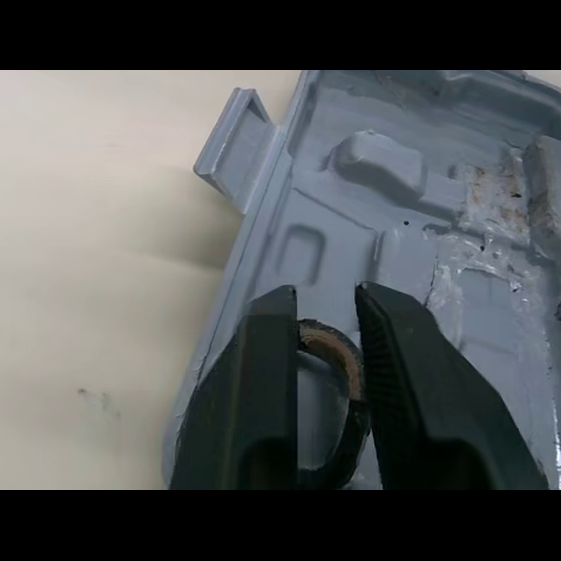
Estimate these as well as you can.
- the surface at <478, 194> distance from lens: 17.4 cm
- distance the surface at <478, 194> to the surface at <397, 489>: 13.5 cm
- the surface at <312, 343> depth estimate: 12.5 cm
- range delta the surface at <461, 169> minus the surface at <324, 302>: 4.0 cm
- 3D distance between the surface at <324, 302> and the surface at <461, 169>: 8.7 cm
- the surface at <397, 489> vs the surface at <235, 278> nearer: the surface at <397, 489>
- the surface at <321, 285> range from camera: 14.2 cm
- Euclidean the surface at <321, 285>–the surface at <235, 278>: 2.8 cm
